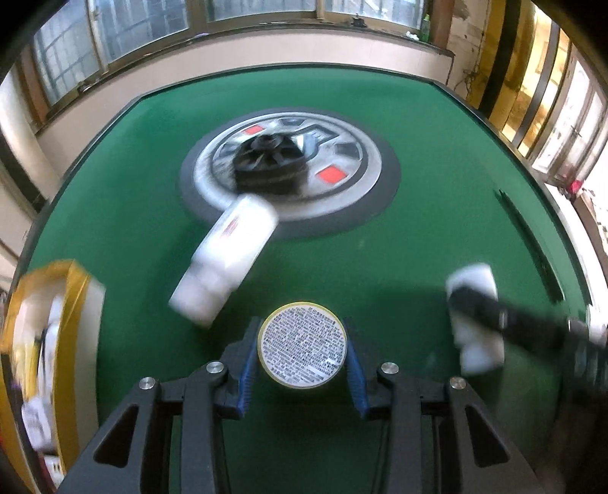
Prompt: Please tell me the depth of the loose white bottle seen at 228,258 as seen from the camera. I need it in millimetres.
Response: 125

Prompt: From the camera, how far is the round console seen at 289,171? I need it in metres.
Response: 0.172

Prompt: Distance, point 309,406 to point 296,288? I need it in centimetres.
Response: 7.3

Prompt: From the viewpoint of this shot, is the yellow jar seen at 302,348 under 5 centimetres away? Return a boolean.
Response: false

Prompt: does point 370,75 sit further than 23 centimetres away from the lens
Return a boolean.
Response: true

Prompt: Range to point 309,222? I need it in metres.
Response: 0.172

